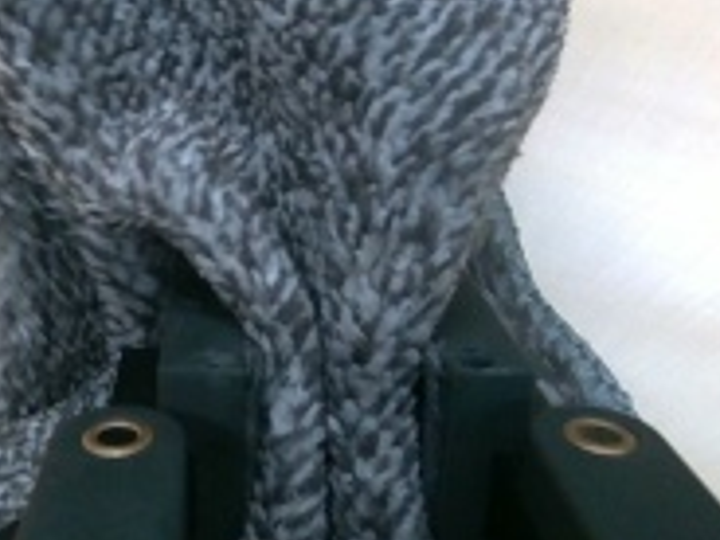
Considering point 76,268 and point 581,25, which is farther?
point 581,25

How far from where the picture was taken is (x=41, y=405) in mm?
88

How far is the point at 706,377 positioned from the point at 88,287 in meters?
0.126

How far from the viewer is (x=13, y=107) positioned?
0.257 feet

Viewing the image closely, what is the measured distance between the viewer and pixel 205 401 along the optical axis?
7.5cm

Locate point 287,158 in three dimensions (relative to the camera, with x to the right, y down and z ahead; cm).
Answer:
(-0.7, -1.0, 7.7)

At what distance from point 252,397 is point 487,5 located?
41 mm

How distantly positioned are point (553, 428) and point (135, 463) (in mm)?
35

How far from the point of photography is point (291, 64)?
0.249 feet

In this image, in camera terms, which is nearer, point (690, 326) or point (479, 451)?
point (479, 451)

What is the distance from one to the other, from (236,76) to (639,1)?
5.87 inches

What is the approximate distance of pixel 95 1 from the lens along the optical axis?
7.6cm

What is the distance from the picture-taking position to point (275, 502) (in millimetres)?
76

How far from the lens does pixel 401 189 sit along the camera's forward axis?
0.075m

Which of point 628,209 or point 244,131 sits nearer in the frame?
point 244,131

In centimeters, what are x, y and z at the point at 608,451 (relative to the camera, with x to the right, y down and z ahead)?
(2.0, 1.5, 7.3)

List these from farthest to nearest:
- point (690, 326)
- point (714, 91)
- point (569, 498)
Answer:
1. point (714, 91)
2. point (690, 326)
3. point (569, 498)

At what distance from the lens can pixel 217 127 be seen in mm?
78

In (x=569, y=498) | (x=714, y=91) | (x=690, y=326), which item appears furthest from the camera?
(x=714, y=91)

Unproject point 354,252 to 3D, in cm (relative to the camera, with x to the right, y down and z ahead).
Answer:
(-0.1, -0.2, 7.6)

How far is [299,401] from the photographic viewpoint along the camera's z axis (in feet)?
0.255

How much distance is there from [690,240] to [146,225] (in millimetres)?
132
